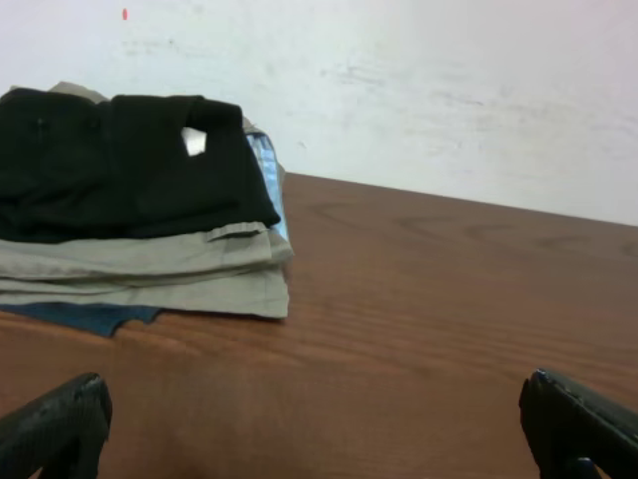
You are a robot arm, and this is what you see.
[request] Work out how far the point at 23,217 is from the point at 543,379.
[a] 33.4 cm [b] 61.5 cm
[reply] [a] 33.4 cm
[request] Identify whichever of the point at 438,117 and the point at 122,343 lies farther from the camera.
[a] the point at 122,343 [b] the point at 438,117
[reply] [b] the point at 438,117
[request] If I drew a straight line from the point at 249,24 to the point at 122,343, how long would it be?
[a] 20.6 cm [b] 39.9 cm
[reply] [b] 39.9 cm
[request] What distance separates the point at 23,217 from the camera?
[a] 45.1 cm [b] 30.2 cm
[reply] [b] 30.2 cm
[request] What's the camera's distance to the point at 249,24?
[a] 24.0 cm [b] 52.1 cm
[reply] [b] 52.1 cm
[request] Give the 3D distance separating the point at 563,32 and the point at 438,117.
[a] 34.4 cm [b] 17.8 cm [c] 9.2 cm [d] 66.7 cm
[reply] [b] 17.8 cm
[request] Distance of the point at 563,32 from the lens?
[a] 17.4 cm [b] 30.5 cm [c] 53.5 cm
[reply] [c] 53.5 cm
